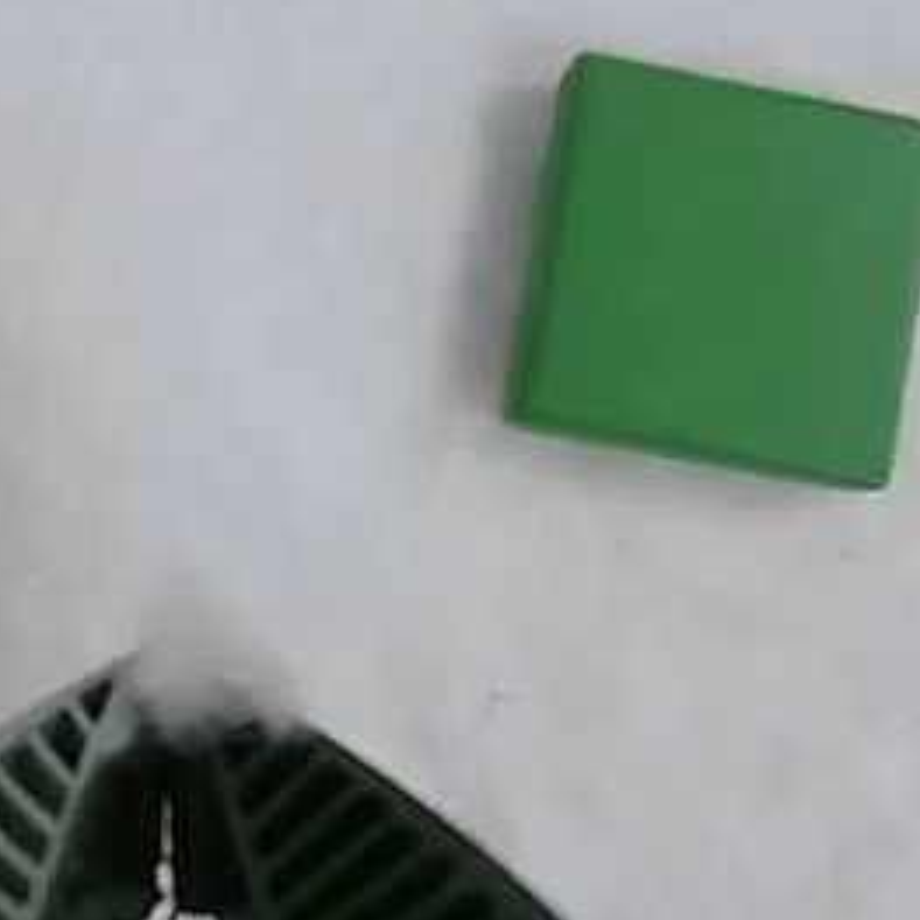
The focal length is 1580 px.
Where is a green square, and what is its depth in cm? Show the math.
Pixel: (732, 271)
Endpoints: (533, 237), (919, 307)
Size in pixels = sqrt((919 - 533)^2 + (307 - 237)^2) = 392 px
Real size ≈ 3.5 cm
Depth = focal length * real size / size in pixels = 1580 * 3.5 / 392 = 14.1 cm
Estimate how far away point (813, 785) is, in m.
0.151
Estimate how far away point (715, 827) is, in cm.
15.1
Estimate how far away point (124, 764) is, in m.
0.117
